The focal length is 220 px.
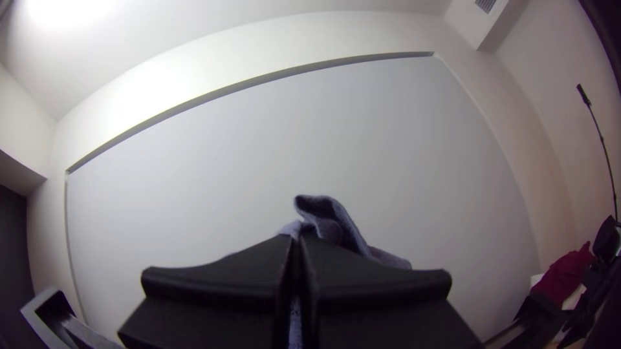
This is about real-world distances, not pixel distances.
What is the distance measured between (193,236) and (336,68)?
754mm

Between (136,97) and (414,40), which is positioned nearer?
(136,97)

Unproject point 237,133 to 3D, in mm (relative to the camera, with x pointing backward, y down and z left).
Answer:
(-659, -139, 177)

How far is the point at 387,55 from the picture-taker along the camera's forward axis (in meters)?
0.786

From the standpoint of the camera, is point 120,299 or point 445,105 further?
point 445,105

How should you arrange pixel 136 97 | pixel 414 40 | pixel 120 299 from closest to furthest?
pixel 120 299
pixel 136 97
pixel 414 40

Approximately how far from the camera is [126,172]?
2.009 ft

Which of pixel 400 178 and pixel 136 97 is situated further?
pixel 136 97

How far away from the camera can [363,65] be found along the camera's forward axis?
30.42 inches

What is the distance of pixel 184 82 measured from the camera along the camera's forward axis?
72.1 cm

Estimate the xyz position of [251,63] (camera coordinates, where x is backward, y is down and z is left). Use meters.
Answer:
(-0.747, -0.432, 0.160)

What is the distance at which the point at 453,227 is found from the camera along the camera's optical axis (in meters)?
0.558

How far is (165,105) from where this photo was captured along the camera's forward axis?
68.7 cm

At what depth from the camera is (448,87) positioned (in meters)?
0.757

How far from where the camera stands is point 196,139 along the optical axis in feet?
2.144

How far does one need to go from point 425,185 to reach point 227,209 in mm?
590

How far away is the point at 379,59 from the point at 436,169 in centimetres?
50.9

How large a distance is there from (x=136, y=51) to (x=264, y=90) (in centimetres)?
67.2

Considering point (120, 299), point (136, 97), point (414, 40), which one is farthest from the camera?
point (414, 40)

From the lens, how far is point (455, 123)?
69.1 centimetres

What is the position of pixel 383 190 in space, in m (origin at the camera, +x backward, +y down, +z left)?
(-0.599, 0.034, -0.251)

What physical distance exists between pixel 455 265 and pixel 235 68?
101.3cm

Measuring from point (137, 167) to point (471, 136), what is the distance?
4.078 ft
